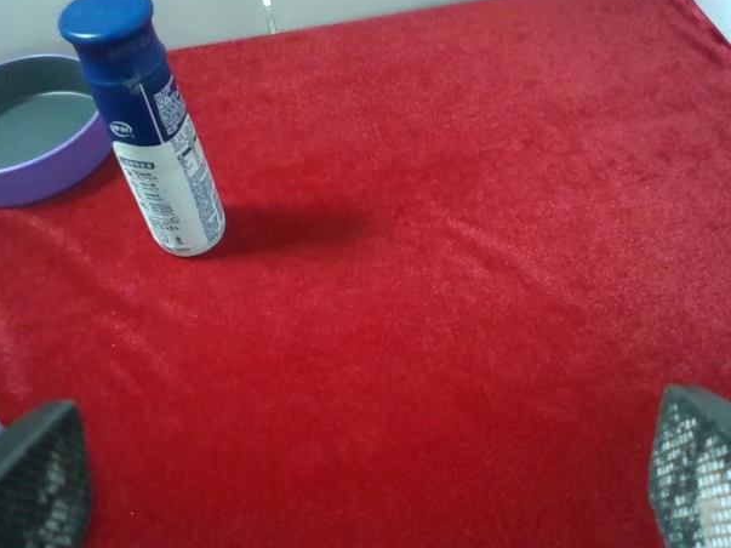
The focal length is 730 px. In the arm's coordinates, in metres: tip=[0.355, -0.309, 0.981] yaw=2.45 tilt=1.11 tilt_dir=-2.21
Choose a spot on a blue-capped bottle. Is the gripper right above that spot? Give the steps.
Blue-capped bottle: at (107, 23)
Spot straight below the gripper: below the image
Offset right in the image ≈ -0.129 m
Offset up in the image ≈ 0.279 m
Image right, in the arm's axes = (cos(yaw), sin(yaw)) = (cos(2.45), sin(2.45)) = (-0.770, 0.638)
Image up, in the arm's axes = (-sin(yaw), cos(yaw)) = (-0.638, -0.770)
Move = offset right × image right + offset up × image up = -0.129 × (-0.770, 0.638) + 0.279 × (-0.638, -0.770) = (-0.079, -0.297) m
Goal = tip + move = (0.355, -0.309) + (-0.079, -0.297) = (0.276, -0.606) m
Distance to move = √((-0.079)² + (-0.297)²) = 0.307 m
Lined up (within 0.02 m)? 0.307 ≥ 0.02, so no
